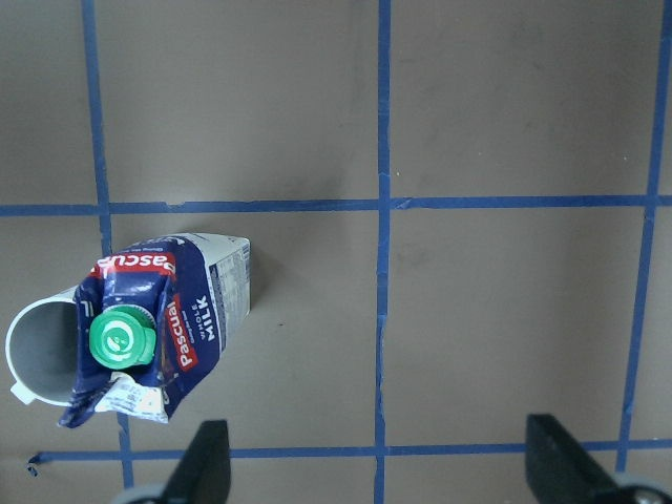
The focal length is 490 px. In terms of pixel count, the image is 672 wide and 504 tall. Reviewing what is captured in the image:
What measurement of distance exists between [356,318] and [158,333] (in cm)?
22.2

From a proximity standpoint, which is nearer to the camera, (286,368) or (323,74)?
(323,74)

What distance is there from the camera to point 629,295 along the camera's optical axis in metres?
0.445

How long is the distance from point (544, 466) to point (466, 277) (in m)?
0.315

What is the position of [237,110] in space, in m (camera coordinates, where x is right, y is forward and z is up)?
(-0.084, 0.410, 0.119)

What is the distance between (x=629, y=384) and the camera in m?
0.461

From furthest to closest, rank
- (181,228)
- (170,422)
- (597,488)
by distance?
(170,422) → (181,228) → (597,488)

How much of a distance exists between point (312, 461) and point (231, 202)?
259 mm

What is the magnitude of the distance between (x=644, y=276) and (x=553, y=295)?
3.29 inches

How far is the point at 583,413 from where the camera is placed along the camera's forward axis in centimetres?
46.6

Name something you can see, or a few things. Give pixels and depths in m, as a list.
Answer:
- milk (156, 324): 0.256 m

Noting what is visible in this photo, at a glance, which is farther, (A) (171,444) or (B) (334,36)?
(A) (171,444)

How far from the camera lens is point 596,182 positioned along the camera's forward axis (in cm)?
42.6

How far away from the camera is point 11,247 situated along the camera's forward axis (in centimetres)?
42.8

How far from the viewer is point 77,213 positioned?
1.390 feet

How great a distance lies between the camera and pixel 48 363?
0.381m

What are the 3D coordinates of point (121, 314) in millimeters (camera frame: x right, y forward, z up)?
(-110, 247, -32)

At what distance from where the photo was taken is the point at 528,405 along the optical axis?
46.4 cm
